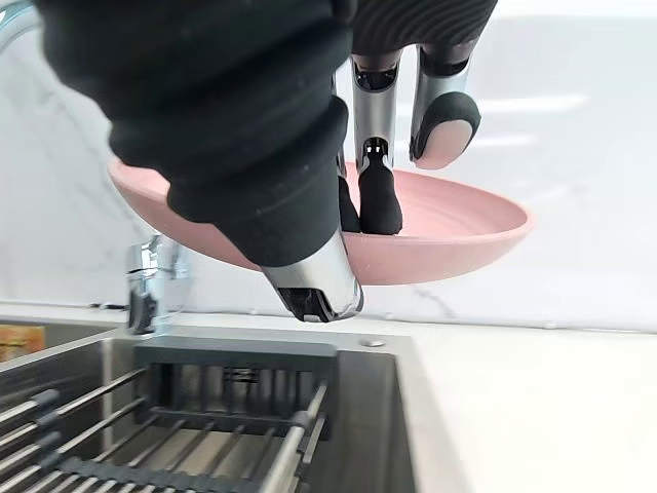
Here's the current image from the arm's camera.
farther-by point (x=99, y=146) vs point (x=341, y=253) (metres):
0.427
